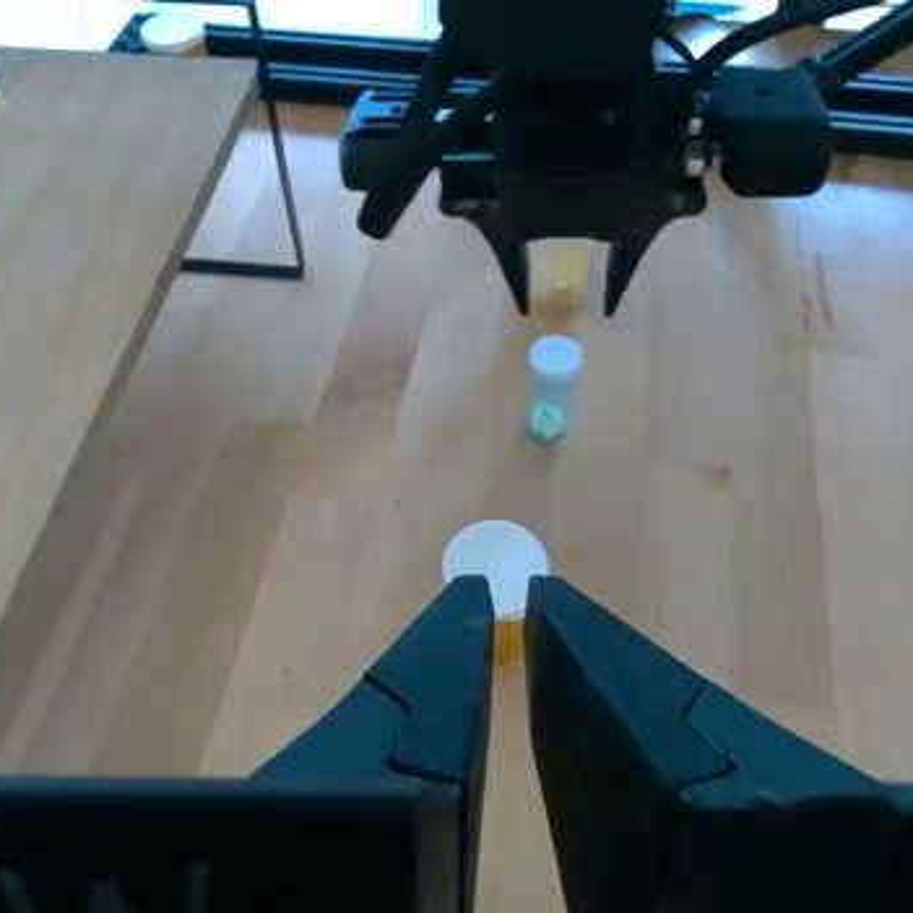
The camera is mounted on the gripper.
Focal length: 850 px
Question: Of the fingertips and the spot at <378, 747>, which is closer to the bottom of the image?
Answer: the spot at <378, 747>

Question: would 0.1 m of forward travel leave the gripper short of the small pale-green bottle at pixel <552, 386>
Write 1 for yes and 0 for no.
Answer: 1

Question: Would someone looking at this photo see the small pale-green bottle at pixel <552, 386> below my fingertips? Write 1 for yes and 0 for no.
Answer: 0

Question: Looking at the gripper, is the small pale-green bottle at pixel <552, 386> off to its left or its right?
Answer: right

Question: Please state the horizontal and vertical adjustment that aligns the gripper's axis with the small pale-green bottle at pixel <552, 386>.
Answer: right: 0.054 m and down: 0.051 m

